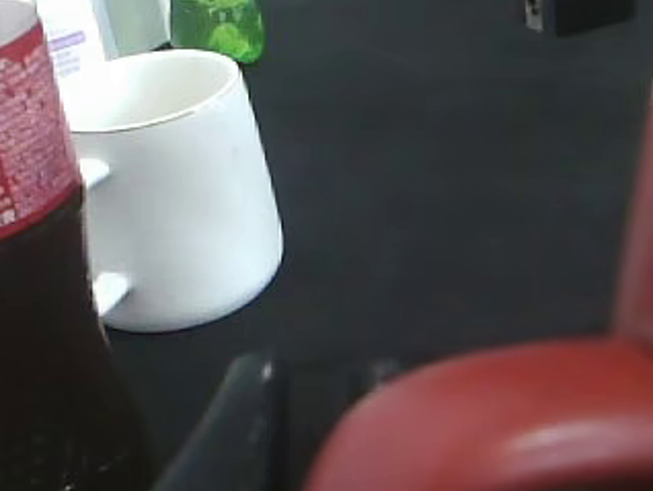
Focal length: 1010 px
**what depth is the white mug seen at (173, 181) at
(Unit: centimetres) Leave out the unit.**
34.8

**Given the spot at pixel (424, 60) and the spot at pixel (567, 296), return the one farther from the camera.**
spot at pixel (424, 60)

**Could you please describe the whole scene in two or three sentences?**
A white mug stands on a dark surface, with a bottle of dark liquid with a red label in front of it at the left edge. Behind the mug are part of a green translucent item and some pale objects, and a small black object sits at the top right. A smooth red shape and a dark pointed part fill the bottom of the view.

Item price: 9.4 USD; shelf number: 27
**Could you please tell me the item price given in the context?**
9.4 USD

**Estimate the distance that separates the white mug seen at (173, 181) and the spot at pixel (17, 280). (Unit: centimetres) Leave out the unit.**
11.9

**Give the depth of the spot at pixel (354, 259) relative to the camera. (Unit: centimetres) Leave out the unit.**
40.1

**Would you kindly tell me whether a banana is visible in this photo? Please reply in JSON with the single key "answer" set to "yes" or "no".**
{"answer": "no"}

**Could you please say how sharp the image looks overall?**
Rather soft and slightly blurry

